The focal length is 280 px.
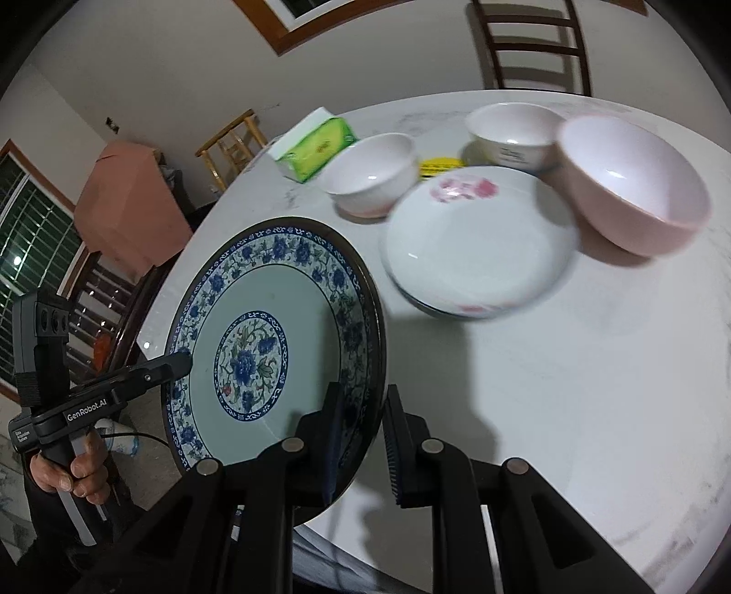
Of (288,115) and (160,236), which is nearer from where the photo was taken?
(288,115)

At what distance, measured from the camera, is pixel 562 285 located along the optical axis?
181 millimetres

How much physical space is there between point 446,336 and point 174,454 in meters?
0.230

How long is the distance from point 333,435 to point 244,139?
171.6 cm

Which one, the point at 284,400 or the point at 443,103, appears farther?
the point at 443,103

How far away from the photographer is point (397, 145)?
28.4 cm

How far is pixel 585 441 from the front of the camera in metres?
0.127

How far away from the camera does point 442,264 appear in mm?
242

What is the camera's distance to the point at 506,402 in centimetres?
16.7

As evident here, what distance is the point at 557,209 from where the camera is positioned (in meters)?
0.184

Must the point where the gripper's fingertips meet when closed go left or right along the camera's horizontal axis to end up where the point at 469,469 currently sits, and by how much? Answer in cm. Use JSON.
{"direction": "right", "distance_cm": 2.9}

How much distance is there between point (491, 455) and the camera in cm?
15.3

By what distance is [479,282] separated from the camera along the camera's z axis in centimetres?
21.7

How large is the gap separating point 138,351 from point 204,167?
5.097 feet

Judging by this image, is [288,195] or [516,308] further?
[288,195]

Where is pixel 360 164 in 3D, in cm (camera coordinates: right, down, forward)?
(0.0, -18.8, 31.3)

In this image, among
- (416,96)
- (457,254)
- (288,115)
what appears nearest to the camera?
(457,254)

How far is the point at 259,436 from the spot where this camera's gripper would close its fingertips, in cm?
7.4

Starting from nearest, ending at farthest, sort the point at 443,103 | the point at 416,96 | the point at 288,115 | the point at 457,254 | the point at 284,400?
1. the point at 284,400
2. the point at 457,254
3. the point at 443,103
4. the point at 416,96
5. the point at 288,115

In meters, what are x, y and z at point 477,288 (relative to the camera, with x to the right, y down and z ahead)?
(0.096, -0.023, 0.216)

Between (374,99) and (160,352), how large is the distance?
3.943ft

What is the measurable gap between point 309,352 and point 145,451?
6.975 ft

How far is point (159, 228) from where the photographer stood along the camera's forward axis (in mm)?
1678

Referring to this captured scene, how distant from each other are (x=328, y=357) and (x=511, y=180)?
9.35 inches

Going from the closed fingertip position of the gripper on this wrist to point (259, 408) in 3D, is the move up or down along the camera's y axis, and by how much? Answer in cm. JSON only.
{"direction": "down", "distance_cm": 1.9}

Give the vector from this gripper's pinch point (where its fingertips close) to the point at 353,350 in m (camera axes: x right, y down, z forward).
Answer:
(-0.004, -0.020, 0.001)

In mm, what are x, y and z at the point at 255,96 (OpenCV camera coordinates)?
(-541, -1132, 1043)
